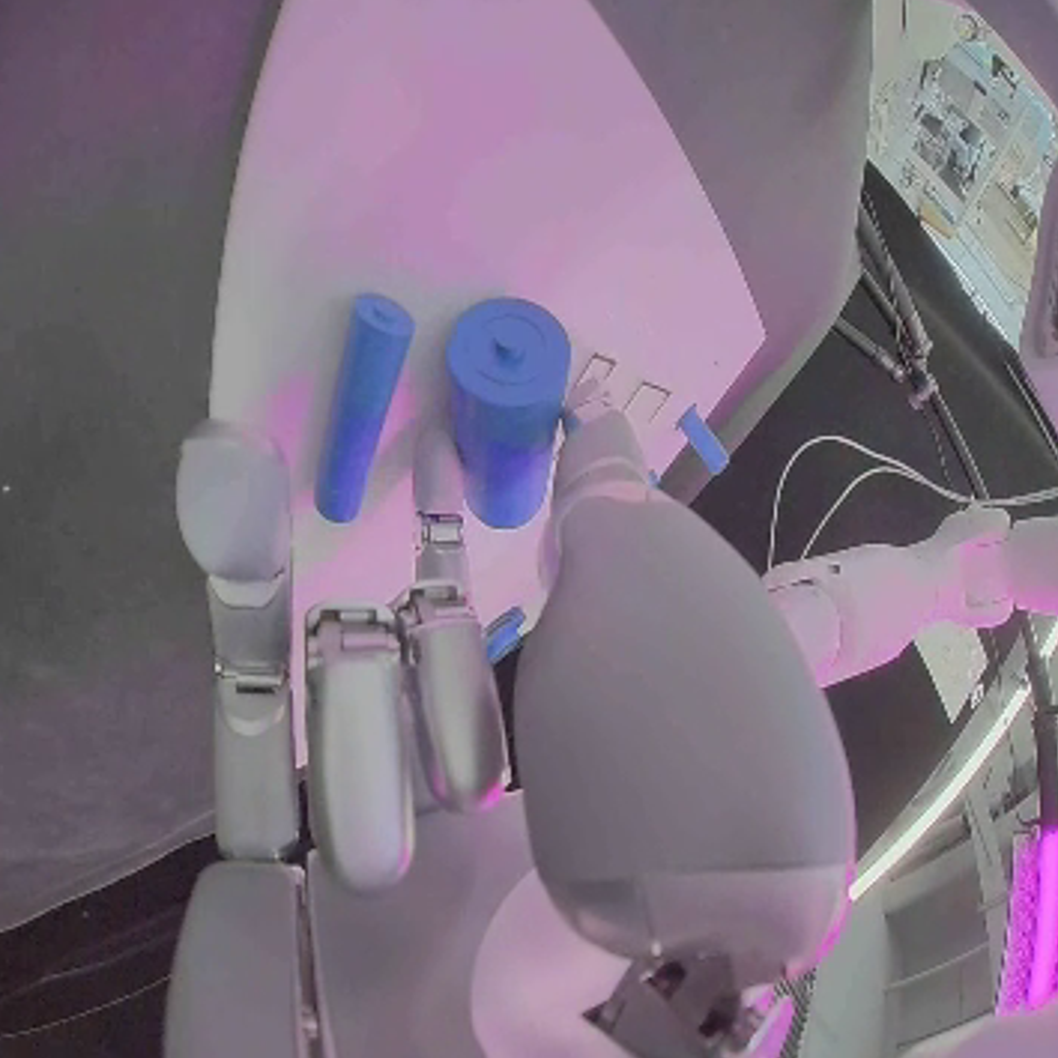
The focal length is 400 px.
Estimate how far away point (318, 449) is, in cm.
10.3
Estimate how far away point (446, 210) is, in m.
0.08
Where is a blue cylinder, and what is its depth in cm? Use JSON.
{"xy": [378, 339], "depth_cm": 7.5}
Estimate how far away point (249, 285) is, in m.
0.06
